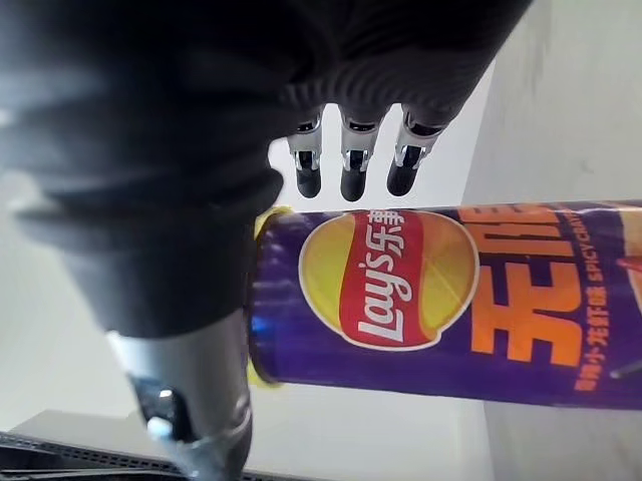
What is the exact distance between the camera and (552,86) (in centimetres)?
31.3

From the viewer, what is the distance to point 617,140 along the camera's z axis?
9.02 inches

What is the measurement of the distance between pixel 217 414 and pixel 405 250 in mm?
64

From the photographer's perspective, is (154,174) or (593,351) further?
(593,351)

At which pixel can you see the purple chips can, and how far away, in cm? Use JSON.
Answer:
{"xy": [450, 300], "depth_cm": 7.8}

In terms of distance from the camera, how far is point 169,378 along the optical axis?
64mm

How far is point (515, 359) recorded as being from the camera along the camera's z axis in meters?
0.075

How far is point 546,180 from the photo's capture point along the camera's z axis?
324 mm

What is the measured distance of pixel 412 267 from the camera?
83 millimetres

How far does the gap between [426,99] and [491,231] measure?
0.135 feet

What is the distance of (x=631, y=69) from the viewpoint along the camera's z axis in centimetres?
21.1

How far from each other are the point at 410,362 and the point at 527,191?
14.90 inches

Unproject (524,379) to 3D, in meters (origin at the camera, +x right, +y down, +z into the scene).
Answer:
(0.053, 0.032, 0.076)

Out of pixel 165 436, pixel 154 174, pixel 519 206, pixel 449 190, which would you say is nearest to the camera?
pixel 154 174

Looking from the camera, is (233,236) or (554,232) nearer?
(233,236)

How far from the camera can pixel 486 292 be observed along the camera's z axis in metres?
0.078

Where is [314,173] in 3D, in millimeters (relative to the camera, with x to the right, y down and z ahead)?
(1, -44, 171)

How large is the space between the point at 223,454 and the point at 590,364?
95 mm
